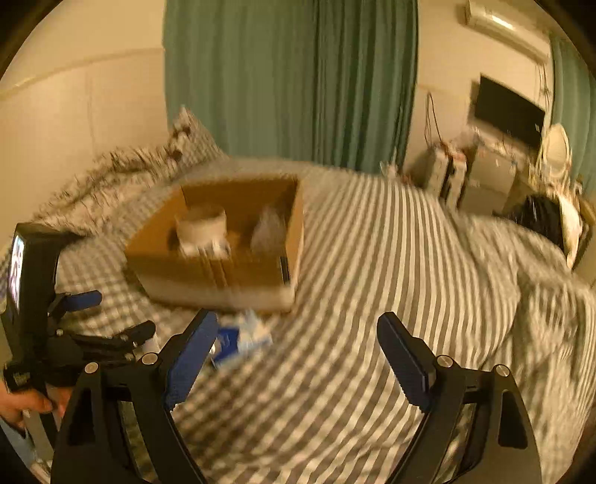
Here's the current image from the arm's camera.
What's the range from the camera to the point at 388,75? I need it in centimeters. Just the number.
149.4
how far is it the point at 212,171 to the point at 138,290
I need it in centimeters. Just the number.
46.0
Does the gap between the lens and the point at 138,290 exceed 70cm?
no
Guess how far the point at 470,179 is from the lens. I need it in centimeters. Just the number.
129.6
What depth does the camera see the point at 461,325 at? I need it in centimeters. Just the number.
25.3
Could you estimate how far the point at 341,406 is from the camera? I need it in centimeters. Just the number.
18.3
